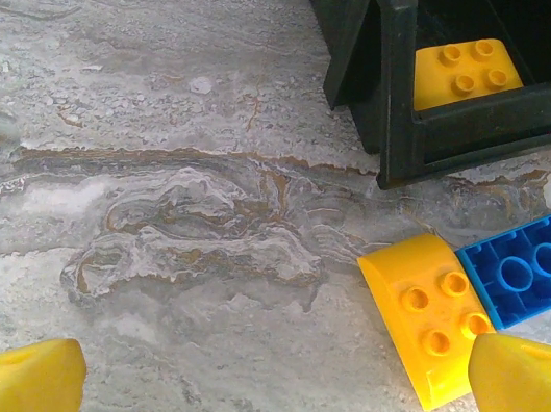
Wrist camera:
[request] What's the distance from my viewpoint to the spot at pixel (x=255, y=209)? Tell me briefly.
[reply] 0.179 metres.
[request] From the camera, how far is the blue brick at pixel (x=540, y=269)? Tell me briefly.
[reply] It's about 0.155 metres away.
[request] Could you figure out which of the spot at pixel (x=322, y=324) and the black bin at pixel (x=399, y=81) is farther away? Tell me briefly.
[reply] Farther: the spot at pixel (x=322, y=324)
[request] Would you say the curved yellow brick at pixel (x=430, y=315) or the spot at pixel (x=61, y=156) is farther from the camera? Tell me briefly.
[reply] The spot at pixel (x=61, y=156) sits farther back.
[request] what depth is the spot at pixel (x=342, y=299) at
Tell me briefly.
[reply] 0.169 metres.
